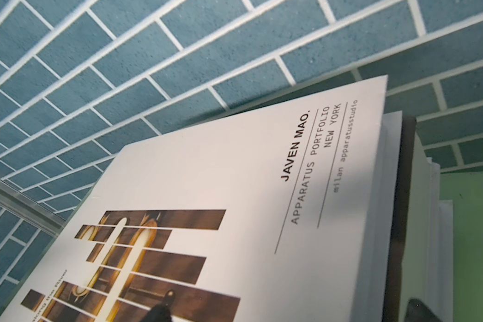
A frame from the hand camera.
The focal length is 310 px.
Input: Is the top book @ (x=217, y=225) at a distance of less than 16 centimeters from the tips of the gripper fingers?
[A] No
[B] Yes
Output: B
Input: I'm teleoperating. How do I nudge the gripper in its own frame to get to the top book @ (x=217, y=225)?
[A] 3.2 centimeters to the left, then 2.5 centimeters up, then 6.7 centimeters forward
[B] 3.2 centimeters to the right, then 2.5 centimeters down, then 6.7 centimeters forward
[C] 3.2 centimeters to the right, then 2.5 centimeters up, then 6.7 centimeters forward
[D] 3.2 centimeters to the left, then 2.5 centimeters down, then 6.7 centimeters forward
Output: D
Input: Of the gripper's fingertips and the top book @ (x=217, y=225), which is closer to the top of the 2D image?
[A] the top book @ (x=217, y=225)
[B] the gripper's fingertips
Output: A
